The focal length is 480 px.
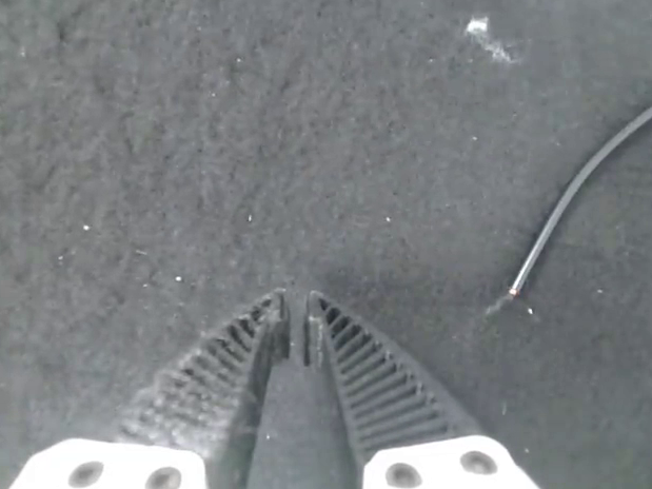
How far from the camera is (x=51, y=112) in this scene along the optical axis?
0.15 m

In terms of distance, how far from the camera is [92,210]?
146 millimetres

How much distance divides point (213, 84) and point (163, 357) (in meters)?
0.08

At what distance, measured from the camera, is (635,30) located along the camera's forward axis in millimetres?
138

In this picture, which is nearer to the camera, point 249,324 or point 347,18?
point 249,324

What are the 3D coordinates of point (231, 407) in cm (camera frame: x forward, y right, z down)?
(8.8, -1.7, 3.0)

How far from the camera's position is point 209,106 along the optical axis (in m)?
0.15

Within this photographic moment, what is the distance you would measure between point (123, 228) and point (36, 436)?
0.07 m

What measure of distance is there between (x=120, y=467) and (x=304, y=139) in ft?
0.33

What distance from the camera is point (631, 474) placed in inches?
5.13

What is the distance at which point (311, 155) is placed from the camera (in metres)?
0.14

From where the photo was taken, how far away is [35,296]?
0.480 feet

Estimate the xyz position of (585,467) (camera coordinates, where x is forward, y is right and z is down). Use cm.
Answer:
(12.9, 7.0, 6.0)

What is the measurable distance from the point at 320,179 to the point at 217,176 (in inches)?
1.24

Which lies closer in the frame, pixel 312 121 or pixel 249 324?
pixel 249 324

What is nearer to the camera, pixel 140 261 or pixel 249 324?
pixel 249 324

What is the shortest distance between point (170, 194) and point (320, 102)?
54 millimetres

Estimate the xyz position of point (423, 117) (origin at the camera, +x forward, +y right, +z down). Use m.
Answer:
(0.142, 0.029, -0.038)

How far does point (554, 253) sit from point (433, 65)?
0.07 meters

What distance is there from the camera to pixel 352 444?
84 mm

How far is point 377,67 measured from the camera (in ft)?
0.47
